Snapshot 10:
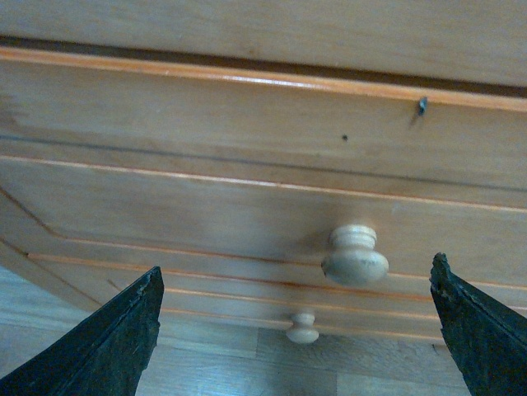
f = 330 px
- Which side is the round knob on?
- right
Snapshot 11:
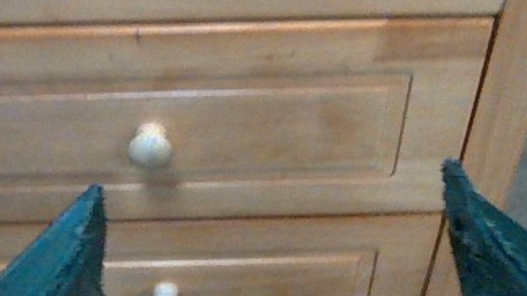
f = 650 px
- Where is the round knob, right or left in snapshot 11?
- left
